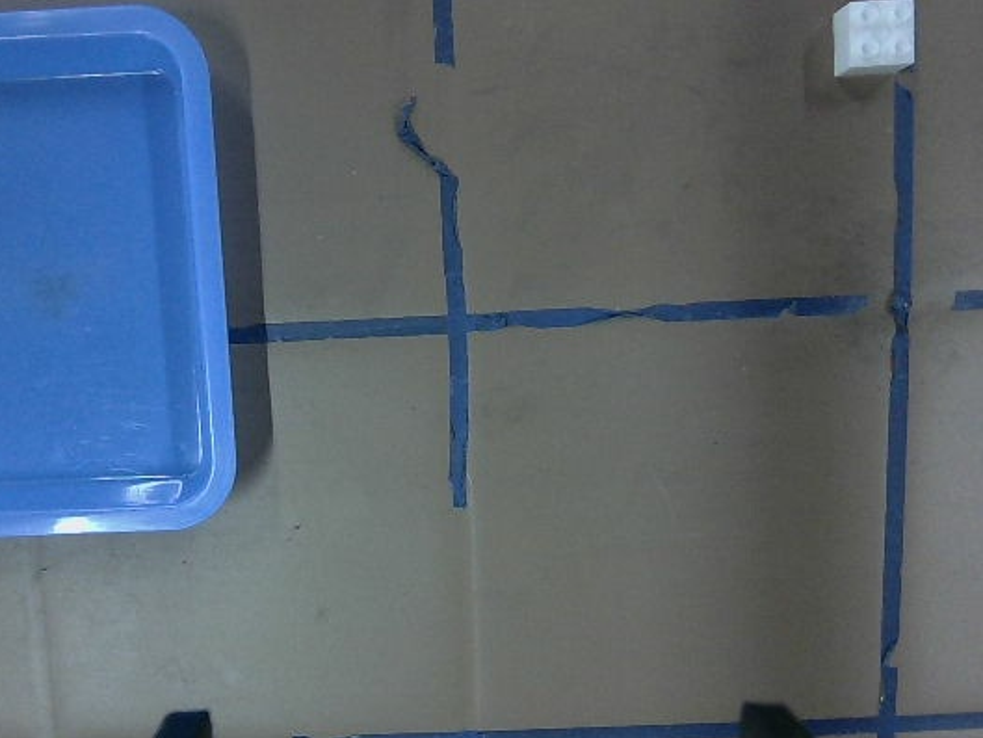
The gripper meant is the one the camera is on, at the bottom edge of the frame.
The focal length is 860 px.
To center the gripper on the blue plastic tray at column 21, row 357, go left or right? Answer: left
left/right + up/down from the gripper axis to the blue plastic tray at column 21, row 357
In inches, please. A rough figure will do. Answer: 9 left / 2 up
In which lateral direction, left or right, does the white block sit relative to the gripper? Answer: right
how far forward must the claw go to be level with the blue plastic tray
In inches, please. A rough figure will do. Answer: 13
